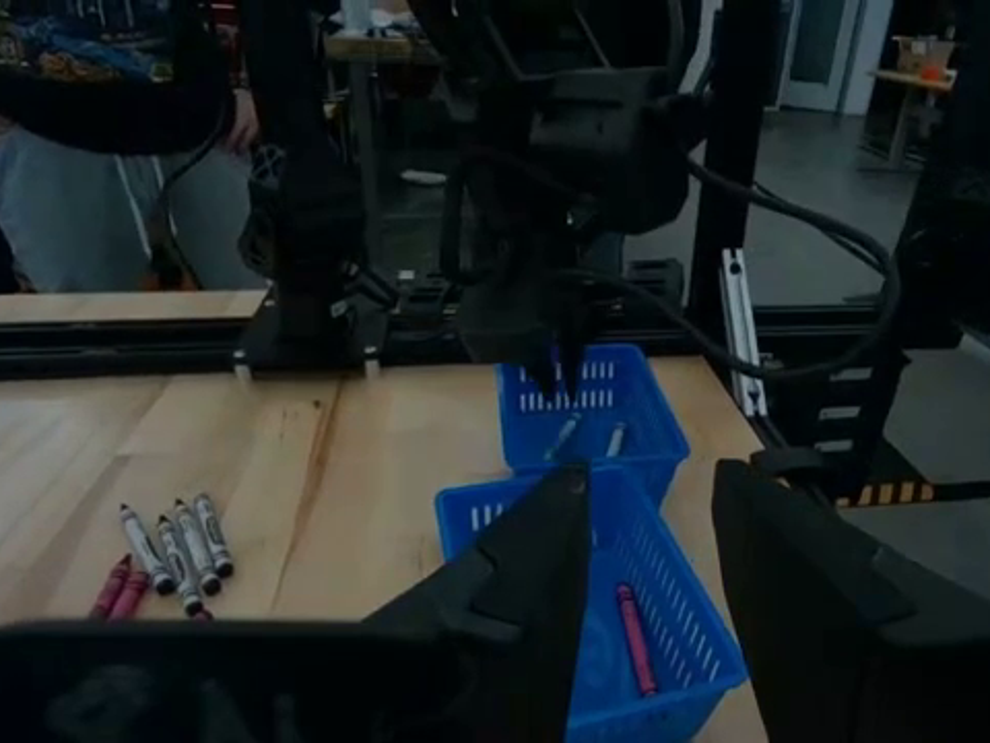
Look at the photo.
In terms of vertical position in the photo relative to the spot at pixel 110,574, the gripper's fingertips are further up.
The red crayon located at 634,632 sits 27 cm from the gripper's fingertips.
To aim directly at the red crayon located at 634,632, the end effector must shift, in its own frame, down.
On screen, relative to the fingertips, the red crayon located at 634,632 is lower.
